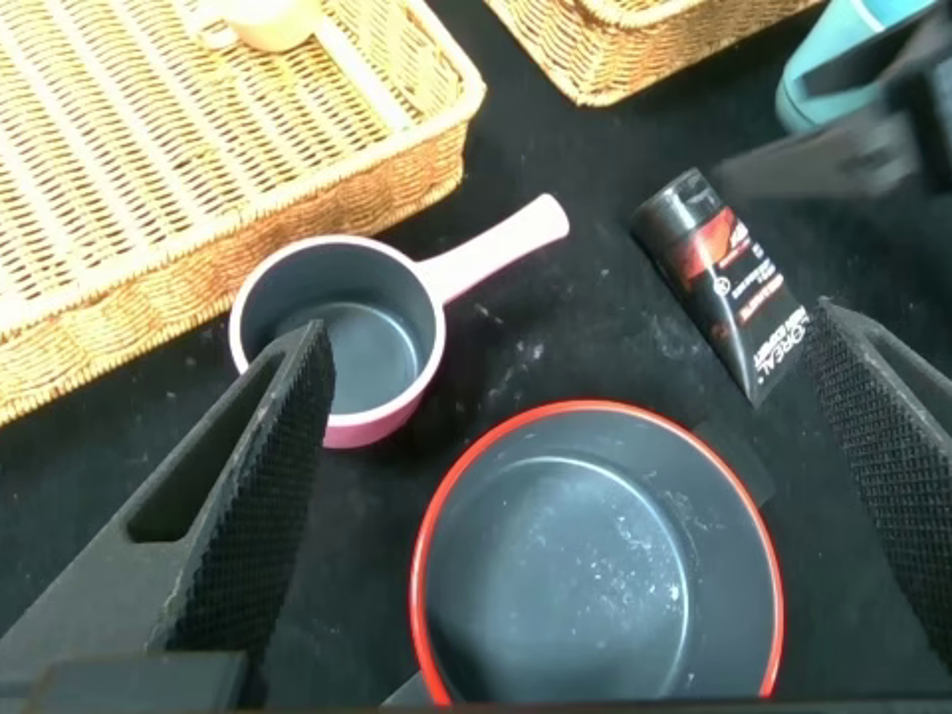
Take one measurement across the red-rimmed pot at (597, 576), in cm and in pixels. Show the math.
Real span ≈ 14.4 cm
Edges: (414, 553), (771, 549)
Span in pixels = √((771 − 414)² + (553 − 549)²) = 357 px
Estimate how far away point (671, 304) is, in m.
0.374
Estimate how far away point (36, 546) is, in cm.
26.1
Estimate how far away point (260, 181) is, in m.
0.340
